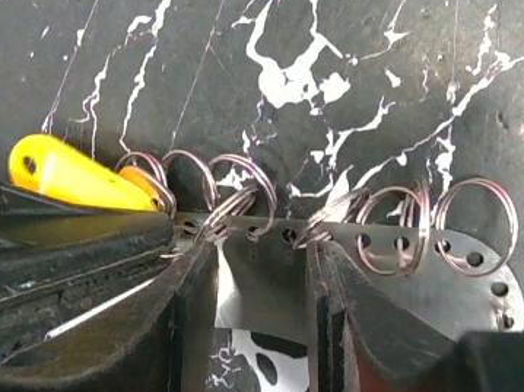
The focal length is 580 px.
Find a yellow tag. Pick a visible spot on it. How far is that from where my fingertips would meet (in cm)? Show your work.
Where the fingertips would meet: at (260, 250), depth ≈ 14.9 cm
Yellow tag: at (45, 166), depth ≈ 15.7 cm
Forward = object depth − fingertip depth = 15.7 − 14.9 = 0.8 cm
Right of the fingertips ≈ -5.9 cm
Down from the fingertips ≈ -2.2 cm
Distance = √(forward² + right² + down²) = √(0.8² + (-5.9)² + (-2.2)²) = 6.3 cm
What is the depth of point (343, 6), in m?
0.148
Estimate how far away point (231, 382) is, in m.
0.170
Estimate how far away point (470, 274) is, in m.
0.147
